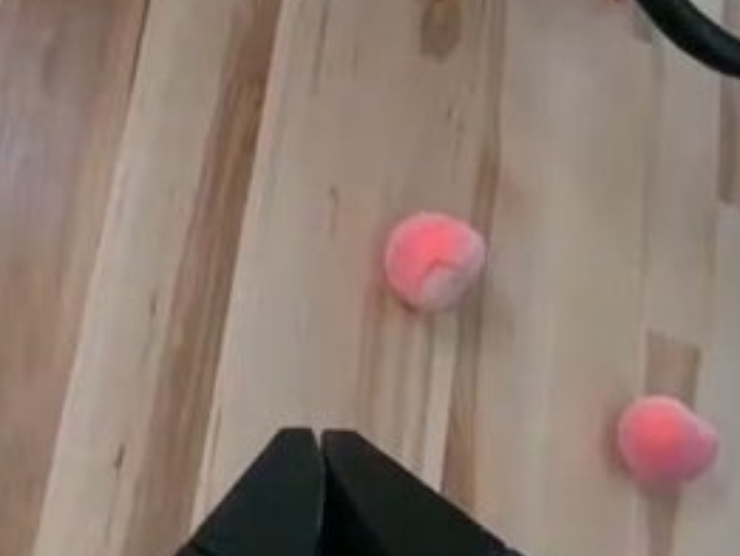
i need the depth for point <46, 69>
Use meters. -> 0.259
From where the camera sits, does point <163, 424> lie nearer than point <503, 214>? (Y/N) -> Y.
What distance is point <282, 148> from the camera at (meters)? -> 0.300
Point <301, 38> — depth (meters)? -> 0.314
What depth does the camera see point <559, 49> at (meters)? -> 0.387
